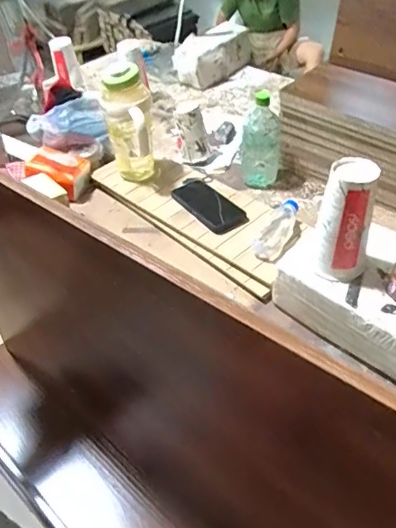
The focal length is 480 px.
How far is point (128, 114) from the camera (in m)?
0.940
